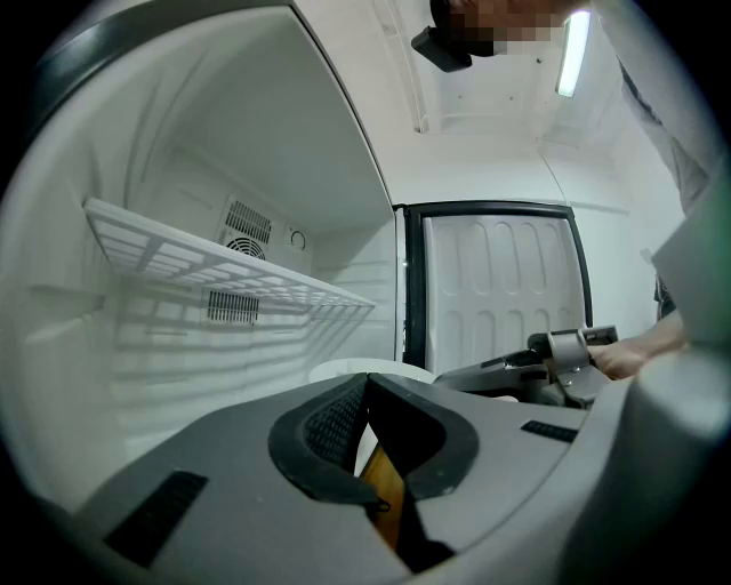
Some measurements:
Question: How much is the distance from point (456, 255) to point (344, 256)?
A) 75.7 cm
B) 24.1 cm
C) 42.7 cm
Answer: B

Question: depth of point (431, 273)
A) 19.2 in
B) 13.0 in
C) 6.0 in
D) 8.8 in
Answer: B

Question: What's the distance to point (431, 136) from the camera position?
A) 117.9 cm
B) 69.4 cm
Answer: B

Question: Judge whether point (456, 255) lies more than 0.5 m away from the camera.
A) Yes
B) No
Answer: B

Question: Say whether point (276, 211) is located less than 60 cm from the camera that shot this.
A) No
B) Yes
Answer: B

